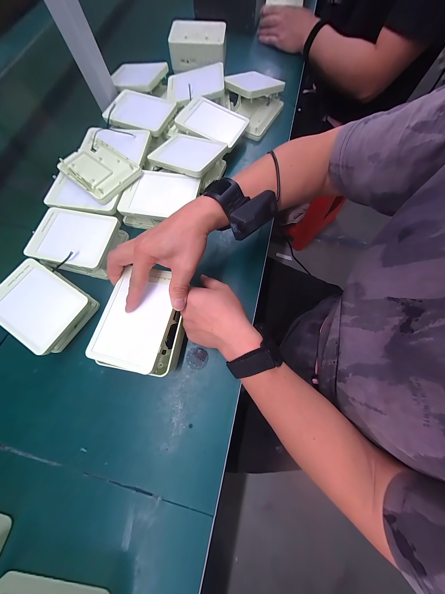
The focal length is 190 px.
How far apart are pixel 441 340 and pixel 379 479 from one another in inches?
5.90

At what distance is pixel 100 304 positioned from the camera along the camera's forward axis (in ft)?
1.081

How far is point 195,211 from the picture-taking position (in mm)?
225

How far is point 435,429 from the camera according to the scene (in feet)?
0.520

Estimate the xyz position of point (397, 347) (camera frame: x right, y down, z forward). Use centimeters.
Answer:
(19.0, 5.4, 20.5)

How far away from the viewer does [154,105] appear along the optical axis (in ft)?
1.401

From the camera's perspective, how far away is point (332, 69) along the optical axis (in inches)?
19.19

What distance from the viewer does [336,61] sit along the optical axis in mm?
469

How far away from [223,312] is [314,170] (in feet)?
0.743

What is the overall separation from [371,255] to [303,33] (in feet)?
2.240

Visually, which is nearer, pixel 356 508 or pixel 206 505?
pixel 356 508

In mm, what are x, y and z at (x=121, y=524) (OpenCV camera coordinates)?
(-128, 290, 241)

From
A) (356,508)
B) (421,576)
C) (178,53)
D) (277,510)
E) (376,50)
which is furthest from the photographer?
(277,510)

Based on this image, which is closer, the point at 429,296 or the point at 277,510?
the point at 429,296

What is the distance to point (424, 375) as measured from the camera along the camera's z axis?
175mm

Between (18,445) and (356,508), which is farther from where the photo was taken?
(18,445)

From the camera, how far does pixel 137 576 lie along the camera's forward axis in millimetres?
231

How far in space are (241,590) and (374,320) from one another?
1.187m

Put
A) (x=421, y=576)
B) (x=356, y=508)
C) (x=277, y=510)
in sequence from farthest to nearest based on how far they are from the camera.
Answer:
(x=277, y=510), (x=356, y=508), (x=421, y=576)

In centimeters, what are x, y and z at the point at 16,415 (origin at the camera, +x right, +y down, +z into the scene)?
(-30.4, 17.5, 27.9)

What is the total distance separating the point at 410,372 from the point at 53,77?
98.0 centimetres

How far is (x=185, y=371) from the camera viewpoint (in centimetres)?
29.7

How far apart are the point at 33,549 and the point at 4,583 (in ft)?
0.087
